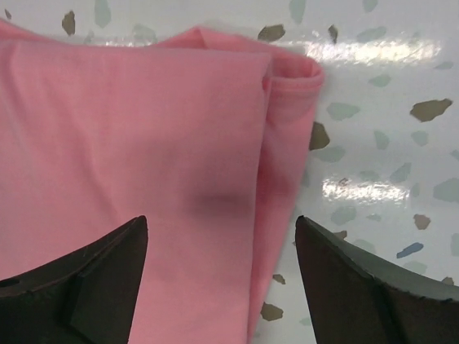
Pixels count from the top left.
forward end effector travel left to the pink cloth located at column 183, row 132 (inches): 1.9
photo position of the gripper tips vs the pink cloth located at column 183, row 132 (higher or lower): lower
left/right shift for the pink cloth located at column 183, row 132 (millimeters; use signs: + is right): -20
